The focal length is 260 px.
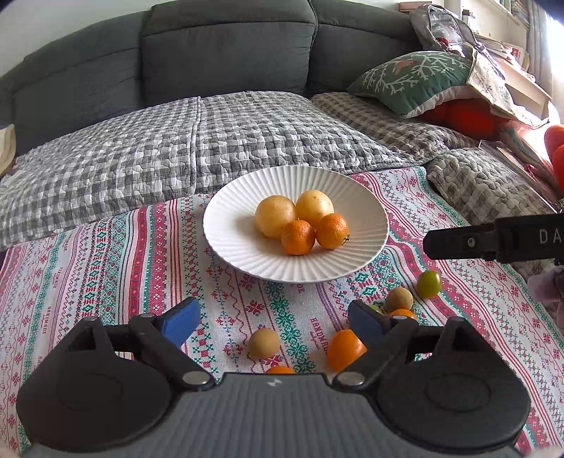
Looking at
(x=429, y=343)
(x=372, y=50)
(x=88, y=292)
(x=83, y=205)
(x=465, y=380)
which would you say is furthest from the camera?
(x=372, y=50)

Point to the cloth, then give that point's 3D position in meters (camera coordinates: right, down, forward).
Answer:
[106,254], at (-0.227, 0.018, 0.302)

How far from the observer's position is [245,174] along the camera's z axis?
398 mm

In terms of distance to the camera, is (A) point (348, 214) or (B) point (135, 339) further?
(A) point (348, 214)

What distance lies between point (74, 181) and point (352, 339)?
0.467 meters

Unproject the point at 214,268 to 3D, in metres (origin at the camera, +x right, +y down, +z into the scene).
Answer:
(-0.064, 0.030, 0.276)

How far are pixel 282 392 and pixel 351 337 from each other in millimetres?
162

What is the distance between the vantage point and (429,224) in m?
0.334

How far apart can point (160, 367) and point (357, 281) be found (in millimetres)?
237

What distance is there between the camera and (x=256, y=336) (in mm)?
207

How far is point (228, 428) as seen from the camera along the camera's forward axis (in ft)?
0.144

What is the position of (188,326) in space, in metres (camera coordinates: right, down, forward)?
(-0.043, 0.043, 0.122)

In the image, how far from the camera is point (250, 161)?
0.400 metres

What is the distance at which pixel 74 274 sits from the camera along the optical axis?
0.901 feet

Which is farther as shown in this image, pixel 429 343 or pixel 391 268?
pixel 391 268

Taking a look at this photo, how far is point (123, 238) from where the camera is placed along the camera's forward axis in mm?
324

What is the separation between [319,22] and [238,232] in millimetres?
893

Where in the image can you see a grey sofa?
[226,53]

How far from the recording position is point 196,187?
385mm

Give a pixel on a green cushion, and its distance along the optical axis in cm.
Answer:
[416,79], 45.4 cm

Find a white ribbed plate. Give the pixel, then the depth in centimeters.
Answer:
[247,254], 27.3 centimeters
